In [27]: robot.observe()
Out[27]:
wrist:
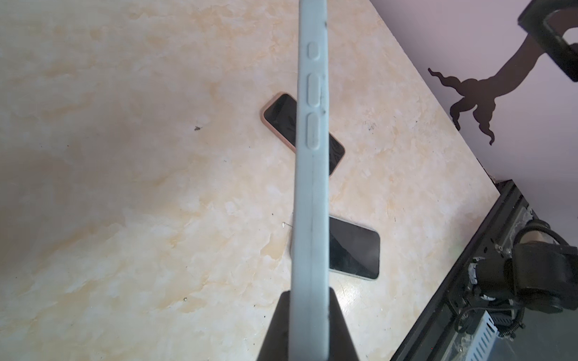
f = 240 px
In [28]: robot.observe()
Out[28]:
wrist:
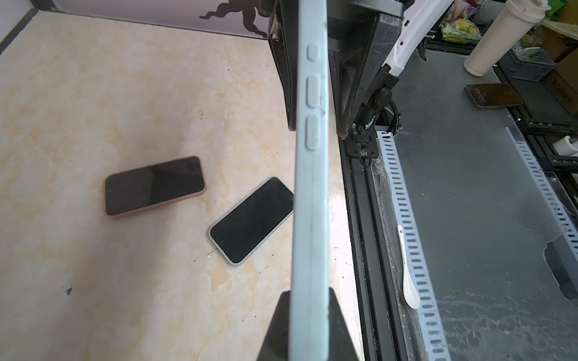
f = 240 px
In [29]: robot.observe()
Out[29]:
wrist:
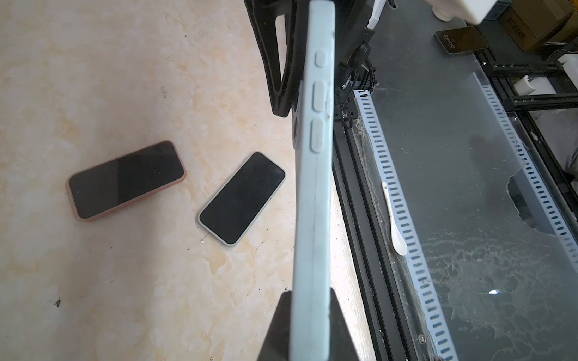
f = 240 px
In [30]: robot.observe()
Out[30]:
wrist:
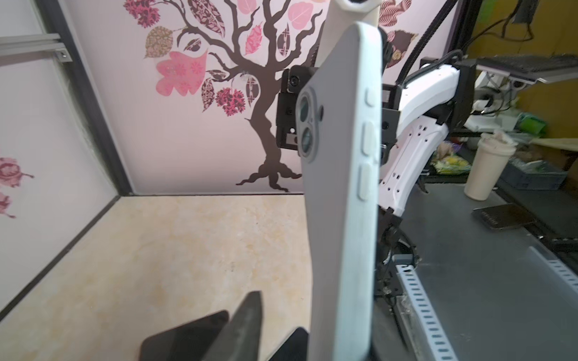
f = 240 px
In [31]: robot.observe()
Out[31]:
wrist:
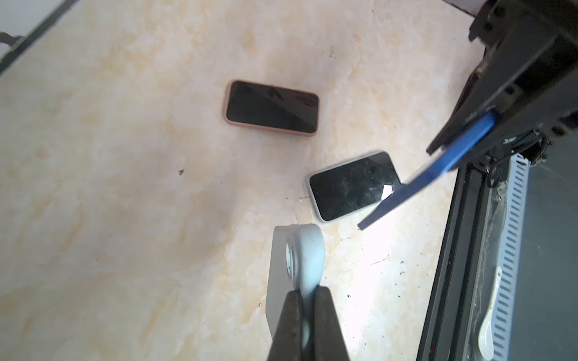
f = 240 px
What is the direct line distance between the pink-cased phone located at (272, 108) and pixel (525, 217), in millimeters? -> 472 millimeters.
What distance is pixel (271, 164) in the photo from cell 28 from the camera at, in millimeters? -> 466 millimeters.
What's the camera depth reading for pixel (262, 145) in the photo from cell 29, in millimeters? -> 445 millimeters.
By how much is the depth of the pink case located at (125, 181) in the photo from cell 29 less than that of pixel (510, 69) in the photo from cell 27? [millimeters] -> 119 millimeters.
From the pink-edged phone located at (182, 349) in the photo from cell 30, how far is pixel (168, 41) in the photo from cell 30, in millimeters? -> 664 millimeters.
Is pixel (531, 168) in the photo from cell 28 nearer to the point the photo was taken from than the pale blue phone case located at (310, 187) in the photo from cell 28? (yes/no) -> No.
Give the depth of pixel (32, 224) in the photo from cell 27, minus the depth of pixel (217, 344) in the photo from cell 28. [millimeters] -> -74 millimeters.
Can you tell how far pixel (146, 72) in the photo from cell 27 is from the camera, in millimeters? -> 348 millimeters.
